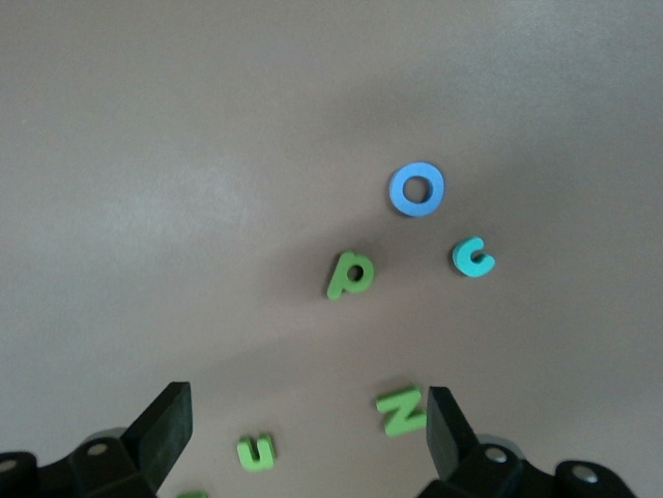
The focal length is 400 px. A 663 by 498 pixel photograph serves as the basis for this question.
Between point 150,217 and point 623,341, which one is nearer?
point 150,217

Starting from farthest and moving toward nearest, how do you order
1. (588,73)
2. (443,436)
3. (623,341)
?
(623,341) → (588,73) → (443,436)

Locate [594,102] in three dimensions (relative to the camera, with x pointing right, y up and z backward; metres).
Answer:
(0.159, 0.093, -0.245)

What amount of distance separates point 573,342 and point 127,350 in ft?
1.015

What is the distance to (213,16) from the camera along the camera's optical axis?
22.7cm

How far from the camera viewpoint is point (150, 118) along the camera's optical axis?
238mm

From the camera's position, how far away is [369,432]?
292mm

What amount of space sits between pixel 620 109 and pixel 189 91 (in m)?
0.263

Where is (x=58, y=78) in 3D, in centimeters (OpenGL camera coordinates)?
(-16.1, 10.2, -23.2)

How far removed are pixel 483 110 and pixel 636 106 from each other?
0.315ft

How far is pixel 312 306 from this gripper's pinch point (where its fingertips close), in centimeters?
10.8

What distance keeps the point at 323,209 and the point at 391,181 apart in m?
0.046

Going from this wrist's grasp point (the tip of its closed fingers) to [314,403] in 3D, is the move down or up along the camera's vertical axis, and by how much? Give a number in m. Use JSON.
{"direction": "down", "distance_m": 0.044}

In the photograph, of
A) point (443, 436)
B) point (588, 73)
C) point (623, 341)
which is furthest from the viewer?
point (623, 341)

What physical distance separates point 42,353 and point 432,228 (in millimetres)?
274

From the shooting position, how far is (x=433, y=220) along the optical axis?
0.258m

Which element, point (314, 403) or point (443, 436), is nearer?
point (443, 436)

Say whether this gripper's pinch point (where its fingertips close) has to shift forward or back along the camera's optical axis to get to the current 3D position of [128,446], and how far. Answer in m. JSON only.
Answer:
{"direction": "back", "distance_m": 0.050}

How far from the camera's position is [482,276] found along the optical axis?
26.8 centimetres

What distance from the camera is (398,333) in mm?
275

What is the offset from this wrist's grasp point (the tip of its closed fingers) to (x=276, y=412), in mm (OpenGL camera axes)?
(-32, -51, -122)

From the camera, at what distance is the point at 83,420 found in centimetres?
28.3

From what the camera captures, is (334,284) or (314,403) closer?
(334,284)

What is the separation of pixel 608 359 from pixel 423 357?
135 millimetres

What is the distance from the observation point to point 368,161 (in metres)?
0.248

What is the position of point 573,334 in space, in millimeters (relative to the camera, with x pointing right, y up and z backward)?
(167, -57, -280)

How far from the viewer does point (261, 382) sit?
0.280 m
